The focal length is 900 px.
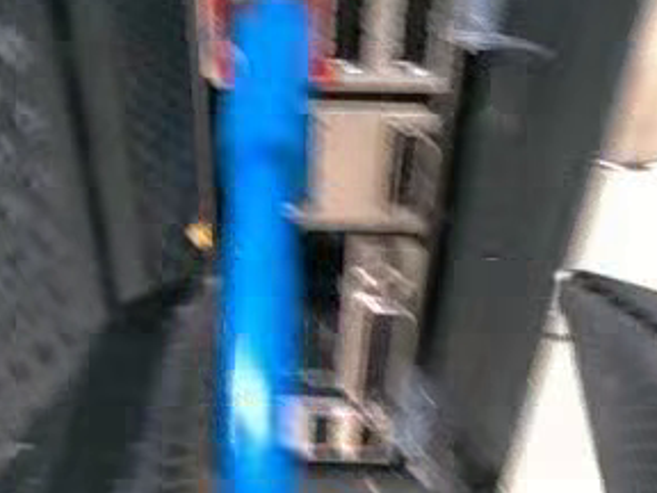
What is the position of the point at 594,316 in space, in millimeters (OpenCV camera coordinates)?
(27, 7, 93)

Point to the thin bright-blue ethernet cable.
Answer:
[258,247]

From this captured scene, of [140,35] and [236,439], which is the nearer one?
[236,439]

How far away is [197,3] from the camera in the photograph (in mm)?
119

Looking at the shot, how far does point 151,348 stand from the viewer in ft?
0.260

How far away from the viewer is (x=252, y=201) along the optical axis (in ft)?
0.318

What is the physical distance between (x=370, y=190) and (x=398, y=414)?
5.7 cm

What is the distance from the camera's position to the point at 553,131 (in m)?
0.135

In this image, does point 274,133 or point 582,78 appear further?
point 582,78

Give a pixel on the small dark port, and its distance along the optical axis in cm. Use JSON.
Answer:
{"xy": [347, 21], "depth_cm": 12.2}

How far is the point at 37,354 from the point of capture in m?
0.165

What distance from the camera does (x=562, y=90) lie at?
0.130 meters

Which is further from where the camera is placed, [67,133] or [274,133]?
[67,133]

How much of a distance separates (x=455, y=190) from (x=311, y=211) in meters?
0.023

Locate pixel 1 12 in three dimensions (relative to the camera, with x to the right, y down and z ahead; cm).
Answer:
(-4.4, -3.2, 11.9)

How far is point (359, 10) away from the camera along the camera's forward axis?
12.1 cm

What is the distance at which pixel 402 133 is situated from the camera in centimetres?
13.5

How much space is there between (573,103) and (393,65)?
27mm
